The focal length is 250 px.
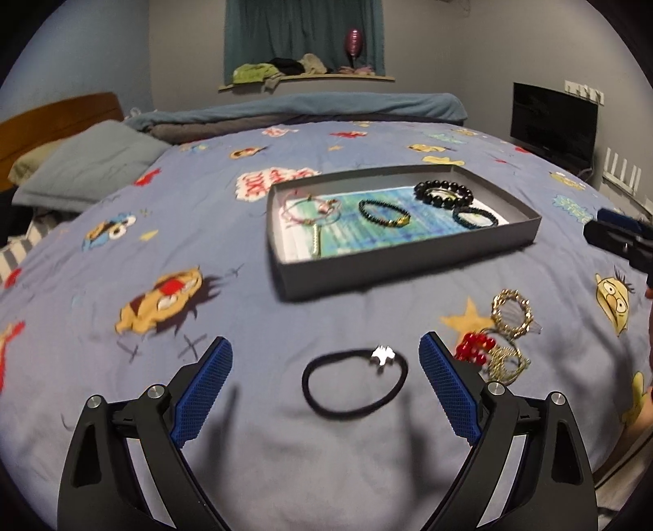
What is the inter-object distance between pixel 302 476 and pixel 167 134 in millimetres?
1315

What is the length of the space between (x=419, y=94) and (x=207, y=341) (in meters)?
1.478

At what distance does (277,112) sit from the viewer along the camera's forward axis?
976 mm

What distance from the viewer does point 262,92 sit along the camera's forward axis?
1765 millimetres

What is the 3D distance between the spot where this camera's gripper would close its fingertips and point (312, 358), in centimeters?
2.5

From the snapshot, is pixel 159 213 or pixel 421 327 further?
pixel 159 213

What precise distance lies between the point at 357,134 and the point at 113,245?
0.750 meters

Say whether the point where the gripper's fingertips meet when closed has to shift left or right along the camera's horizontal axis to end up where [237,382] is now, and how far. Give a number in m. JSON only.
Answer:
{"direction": "left", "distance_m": 0.052}

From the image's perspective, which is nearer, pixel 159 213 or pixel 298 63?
pixel 159 213

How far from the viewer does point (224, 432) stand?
0.107 metres

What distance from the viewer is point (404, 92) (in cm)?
192.9

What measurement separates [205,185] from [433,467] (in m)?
0.520

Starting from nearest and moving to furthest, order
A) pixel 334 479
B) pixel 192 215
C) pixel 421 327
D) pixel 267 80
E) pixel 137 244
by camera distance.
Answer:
1. pixel 334 479
2. pixel 421 327
3. pixel 137 244
4. pixel 192 215
5. pixel 267 80

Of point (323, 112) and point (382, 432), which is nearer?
point (382, 432)

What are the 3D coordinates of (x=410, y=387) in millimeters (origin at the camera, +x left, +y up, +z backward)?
(-50, -69, -132)

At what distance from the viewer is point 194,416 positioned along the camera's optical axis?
0.067 metres

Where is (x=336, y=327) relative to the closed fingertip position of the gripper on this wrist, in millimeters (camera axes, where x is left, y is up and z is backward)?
(-7, -4, -35)

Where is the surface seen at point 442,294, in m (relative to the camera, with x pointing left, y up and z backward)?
(-0.090, -0.019, -0.181)

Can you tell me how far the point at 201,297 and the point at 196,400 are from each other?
0.417 feet

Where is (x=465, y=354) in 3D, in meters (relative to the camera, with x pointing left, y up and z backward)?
(-0.088, -0.054, -0.136)

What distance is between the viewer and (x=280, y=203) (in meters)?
0.321

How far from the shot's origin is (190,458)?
0.305 ft

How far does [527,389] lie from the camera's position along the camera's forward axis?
11.8 cm

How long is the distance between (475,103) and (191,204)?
2444 mm

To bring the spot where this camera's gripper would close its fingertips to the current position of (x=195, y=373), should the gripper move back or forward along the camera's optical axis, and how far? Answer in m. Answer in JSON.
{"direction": "back", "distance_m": 0.051}

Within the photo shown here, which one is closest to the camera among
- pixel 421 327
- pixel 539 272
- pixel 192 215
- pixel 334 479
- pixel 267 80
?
pixel 334 479

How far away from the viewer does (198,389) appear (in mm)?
75
